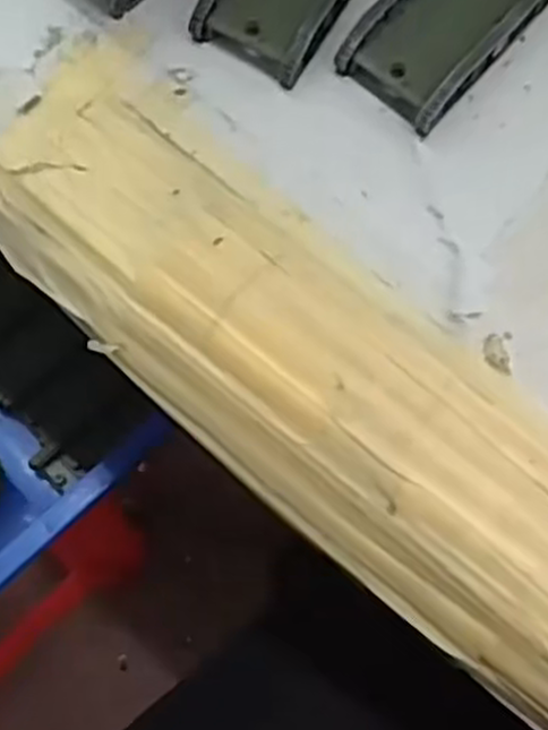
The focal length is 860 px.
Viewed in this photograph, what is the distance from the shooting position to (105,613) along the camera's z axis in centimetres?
97.3

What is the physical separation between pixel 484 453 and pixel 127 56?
0.630 ft

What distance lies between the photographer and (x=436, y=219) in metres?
0.319

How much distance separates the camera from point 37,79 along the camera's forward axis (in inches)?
12.74

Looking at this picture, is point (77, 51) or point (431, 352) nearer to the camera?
point (431, 352)

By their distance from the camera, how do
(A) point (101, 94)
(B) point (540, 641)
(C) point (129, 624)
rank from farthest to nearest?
(C) point (129, 624)
(A) point (101, 94)
(B) point (540, 641)

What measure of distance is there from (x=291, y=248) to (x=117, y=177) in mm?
66

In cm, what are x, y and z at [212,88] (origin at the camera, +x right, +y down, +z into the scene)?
(-2.3, -9.9, 32.9)

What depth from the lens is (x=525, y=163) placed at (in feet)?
1.083

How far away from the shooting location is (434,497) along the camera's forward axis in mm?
273

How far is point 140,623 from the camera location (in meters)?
0.988

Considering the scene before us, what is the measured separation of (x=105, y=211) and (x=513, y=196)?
0.474ft

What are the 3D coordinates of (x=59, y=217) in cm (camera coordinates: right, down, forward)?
(-7.5, -5.0, 30.4)

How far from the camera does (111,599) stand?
0.984 m

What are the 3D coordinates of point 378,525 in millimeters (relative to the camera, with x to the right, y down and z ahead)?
(34, 52, 275)

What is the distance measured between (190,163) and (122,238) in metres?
0.038

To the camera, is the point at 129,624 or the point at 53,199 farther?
the point at 129,624

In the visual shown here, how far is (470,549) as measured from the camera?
0.269 m

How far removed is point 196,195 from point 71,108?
0.057m

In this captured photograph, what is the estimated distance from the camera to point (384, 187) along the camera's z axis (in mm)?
321

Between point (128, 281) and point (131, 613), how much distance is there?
2.525 ft

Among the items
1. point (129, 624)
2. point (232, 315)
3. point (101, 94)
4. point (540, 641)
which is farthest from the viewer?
point (129, 624)

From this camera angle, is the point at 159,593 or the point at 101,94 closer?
the point at 101,94
